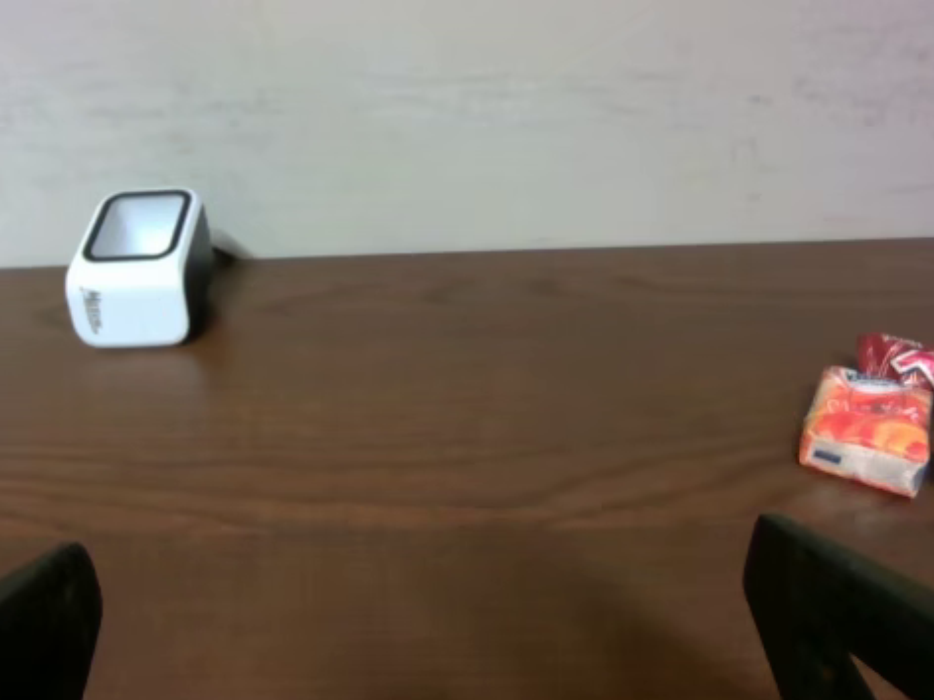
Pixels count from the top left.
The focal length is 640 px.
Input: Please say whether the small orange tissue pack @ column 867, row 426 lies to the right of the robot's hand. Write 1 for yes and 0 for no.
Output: 1
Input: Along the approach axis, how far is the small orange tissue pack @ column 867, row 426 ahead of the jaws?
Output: roughly 21.6 cm
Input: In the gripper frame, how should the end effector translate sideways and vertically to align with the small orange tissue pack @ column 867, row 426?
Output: right: 23.9 cm, down: 10.1 cm
